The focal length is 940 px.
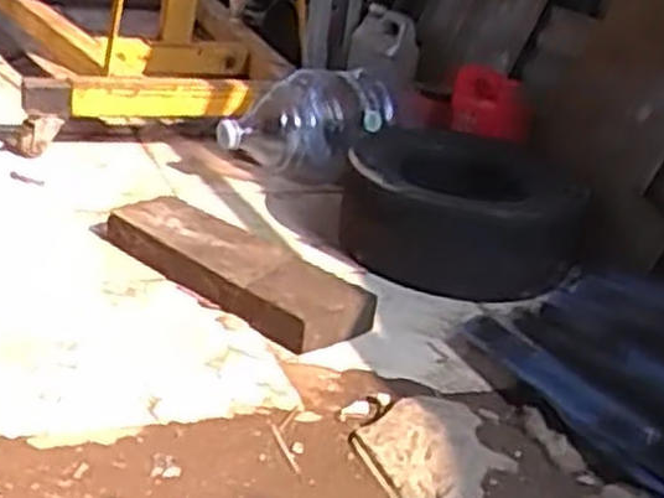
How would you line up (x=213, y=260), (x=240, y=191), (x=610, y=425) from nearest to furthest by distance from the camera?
(x=610, y=425) → (x=213, y=260) → (x=240, y=191)

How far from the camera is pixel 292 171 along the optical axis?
1994 millimetres

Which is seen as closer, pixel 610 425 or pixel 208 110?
pixel 610 425

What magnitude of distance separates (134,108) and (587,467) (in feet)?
4.156

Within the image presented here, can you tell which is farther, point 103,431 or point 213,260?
point 213,260

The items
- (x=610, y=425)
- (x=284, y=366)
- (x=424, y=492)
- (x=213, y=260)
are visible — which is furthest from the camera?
(x=213, y=260)

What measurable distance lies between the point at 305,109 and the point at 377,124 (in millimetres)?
157

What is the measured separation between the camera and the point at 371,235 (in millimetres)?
1713

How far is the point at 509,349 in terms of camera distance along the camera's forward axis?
1389 mm

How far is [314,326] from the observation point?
1366 millimetres

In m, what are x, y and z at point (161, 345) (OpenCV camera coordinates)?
(-0.247, 0.139, 1.353)

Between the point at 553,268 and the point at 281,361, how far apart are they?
0.562 meters

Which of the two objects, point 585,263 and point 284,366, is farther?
point 585,263

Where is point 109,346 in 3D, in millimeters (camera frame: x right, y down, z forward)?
(-317, 139, 1331)

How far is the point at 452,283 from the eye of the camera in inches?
68.46

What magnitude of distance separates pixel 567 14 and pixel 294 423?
113.8cm

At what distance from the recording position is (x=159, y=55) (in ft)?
8.057

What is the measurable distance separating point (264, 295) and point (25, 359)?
1.163 feet

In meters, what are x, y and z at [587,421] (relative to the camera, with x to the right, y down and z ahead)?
(0.332, 0.224, 1.222)

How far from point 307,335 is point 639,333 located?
0.475 metres

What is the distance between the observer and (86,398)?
3.987 feet

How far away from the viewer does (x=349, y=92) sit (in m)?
1.993

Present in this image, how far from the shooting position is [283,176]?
1.980 meters
